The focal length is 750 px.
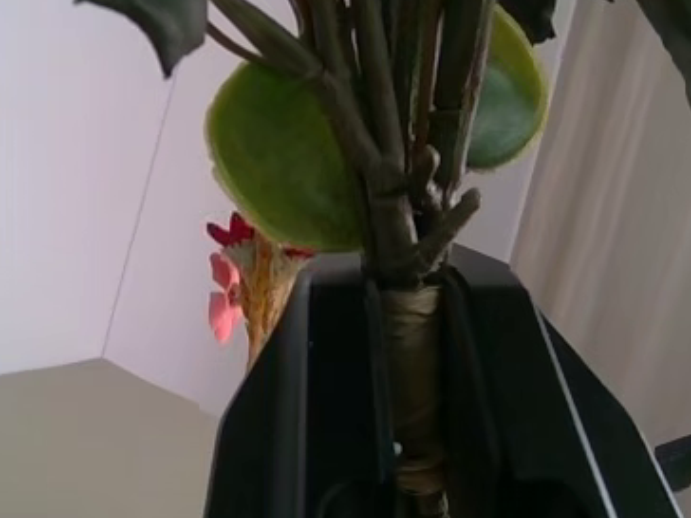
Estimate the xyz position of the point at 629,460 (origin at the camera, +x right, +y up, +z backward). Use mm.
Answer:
(24, -17, -65)

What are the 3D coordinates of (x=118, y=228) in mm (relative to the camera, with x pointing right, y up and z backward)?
(-296, 40, -970)

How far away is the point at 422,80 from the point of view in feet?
0.271

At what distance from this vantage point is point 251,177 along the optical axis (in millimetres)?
96

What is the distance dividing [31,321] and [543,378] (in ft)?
2.926

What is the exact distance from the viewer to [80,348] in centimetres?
96.9

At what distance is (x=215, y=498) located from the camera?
6.5 centimetres

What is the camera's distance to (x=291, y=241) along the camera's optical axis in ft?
0.316

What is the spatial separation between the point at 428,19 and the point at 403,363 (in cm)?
3.8

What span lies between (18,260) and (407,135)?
0.829 metres

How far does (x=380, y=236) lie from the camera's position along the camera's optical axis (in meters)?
0.084

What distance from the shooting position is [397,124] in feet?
0.272

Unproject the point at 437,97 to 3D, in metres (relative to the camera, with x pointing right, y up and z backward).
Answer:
(0.010, 0.018, -0.083)

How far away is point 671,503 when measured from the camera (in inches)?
2.50

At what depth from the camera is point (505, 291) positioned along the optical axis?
3.17 inches
